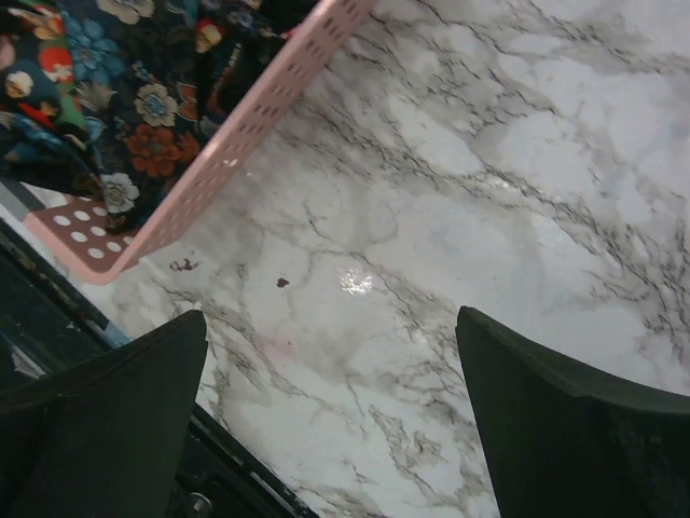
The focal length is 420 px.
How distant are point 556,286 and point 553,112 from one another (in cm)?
11.4

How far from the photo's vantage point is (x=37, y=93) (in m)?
0.24

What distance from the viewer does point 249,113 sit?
22.4 centimetres

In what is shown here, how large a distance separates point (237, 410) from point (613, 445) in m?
0.34

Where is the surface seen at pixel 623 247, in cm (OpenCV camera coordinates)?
(18.1, -0.9, 27.5)

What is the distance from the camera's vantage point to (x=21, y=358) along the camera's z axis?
387 mm

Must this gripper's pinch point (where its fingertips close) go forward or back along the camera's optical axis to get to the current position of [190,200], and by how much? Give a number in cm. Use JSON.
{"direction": "forward", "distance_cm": 11.5}

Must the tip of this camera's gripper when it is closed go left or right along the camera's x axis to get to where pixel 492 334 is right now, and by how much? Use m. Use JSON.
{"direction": "right", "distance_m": 0.045}

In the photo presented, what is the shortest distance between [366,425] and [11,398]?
0.30 meters

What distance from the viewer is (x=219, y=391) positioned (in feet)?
1.18

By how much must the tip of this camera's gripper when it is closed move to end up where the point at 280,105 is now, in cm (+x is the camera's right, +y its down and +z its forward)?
(-3.6, -11.7, 11.6)

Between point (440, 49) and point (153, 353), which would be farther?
point (440, 49)

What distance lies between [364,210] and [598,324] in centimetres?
18.0

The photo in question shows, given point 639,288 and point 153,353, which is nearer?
point 153,353

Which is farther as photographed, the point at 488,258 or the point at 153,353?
the point at 488,258

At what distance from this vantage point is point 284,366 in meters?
0.34

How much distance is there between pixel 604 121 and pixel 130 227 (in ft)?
1.03

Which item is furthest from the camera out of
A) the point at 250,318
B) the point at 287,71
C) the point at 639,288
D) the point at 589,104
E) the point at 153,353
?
the point at 250,318

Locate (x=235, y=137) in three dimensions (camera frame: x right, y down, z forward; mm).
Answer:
(-63, -70, 238)

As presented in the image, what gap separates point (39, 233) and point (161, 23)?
14.6 centimetres

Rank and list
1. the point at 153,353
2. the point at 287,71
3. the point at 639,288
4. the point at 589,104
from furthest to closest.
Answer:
the point at 639,288 > the point at 589,104 > the point at 287,71 > the point at 153,353

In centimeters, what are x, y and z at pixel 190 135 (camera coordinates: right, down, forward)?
(-9.8, -7.8, 26.1)

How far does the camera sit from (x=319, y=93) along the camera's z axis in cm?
28.6

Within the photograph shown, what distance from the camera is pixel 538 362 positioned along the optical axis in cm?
9.2

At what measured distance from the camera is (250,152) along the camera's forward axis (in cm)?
29.7

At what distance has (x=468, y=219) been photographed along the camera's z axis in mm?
289

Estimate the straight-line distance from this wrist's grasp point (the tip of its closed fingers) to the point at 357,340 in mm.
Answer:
181
